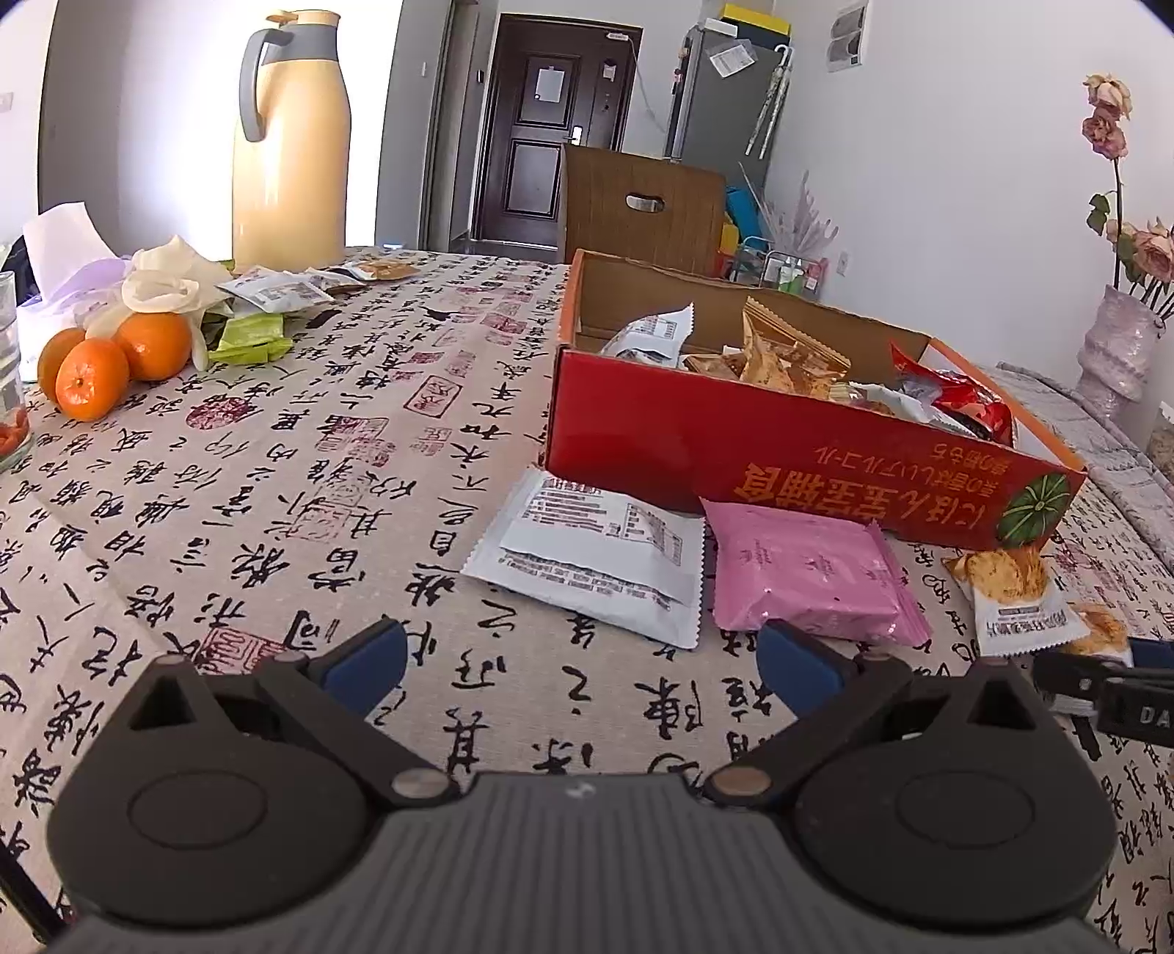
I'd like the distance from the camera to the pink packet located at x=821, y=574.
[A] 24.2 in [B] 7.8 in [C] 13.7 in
B
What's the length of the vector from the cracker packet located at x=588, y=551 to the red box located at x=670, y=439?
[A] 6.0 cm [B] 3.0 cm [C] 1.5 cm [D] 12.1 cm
A
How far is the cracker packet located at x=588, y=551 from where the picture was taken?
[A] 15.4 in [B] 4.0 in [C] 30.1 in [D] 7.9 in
D
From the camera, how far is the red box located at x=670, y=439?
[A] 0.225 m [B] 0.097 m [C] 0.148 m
A
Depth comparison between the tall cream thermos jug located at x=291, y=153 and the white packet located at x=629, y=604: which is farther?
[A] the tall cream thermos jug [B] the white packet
A
